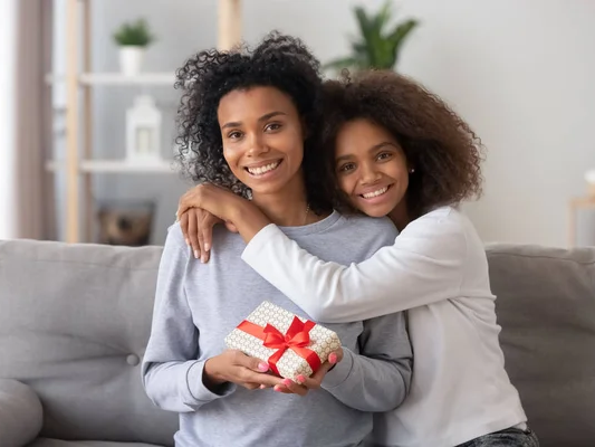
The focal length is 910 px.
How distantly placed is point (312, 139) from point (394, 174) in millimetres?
175

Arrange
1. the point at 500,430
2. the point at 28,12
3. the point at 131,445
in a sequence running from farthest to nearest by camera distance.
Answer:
the point at 28,12, the point at 131,445, the point at 500,430

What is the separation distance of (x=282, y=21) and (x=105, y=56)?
106 centimetres

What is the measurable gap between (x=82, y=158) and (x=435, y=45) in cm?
212

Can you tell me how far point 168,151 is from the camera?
528 cm

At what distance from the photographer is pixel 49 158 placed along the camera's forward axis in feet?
16.4

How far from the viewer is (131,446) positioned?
1.94 m

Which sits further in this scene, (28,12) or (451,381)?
(28,12)

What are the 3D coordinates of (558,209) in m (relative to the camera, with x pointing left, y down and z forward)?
(-1.52, -0.08, 5.28)

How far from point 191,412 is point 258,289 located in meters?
0.27

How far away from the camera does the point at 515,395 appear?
1.66 metres

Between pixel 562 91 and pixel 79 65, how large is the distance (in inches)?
109

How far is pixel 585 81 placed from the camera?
5203mm

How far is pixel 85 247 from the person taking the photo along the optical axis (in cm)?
206

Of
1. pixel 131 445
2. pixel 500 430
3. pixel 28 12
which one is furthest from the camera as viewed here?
pixel 28 12

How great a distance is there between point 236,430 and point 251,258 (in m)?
0.31

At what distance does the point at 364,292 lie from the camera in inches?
61.5

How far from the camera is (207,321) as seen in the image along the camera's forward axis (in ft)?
5.48

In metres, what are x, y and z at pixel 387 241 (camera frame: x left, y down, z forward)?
(-0.17, 0.03, 1.71)

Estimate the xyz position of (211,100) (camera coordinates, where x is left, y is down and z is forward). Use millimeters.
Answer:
(165, -236, 1734)

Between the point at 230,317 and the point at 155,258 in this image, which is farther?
the point at 155,258

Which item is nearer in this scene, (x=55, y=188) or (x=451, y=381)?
(x=451, y=381)

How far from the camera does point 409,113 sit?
5.56 ft
